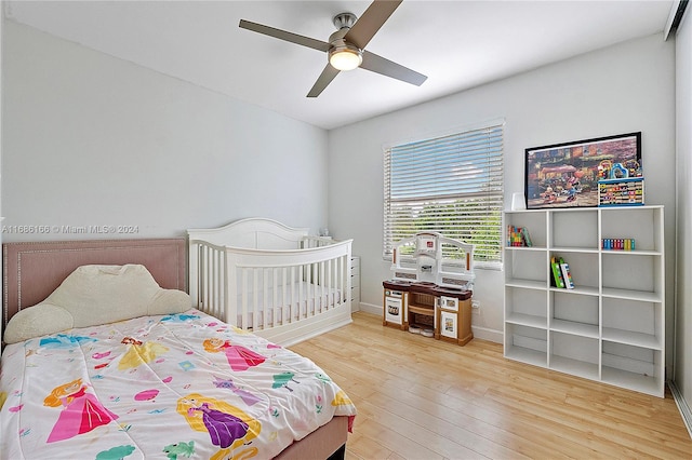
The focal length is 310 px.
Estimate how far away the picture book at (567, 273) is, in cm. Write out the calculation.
Edge pixels: (561, 257), (570, 289)
Actual size ≈ 25.7 cm
Size in pixels = sqrt((570 - 561)^2 + (289 - 257)^2) = 33 px
Depth = focal length * actual size / size in pixels = 310 * 25.7 / 33 = 241.4 cm
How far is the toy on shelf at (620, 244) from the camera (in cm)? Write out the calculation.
Edge pixels: (601, 244), (635, 244)
Actual size ≈ 24.5 cm
Size in pixels = 635 - 601 = 34 px
Depth = focal length * actual size / size in pixels = 310 * 24.5 / 34 = 223.4 cm
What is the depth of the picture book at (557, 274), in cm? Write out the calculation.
Edge pixels: (553, 255), (558, 288)
Actual size ≈ 26.0 cm
Size in pixels = sqrt((558 - 553)^2 + (288 - 255)^2) = 33 px
Depth = focal length * actual size / size in pixels = 310 * 26.0 / 33 = 244.2 cm
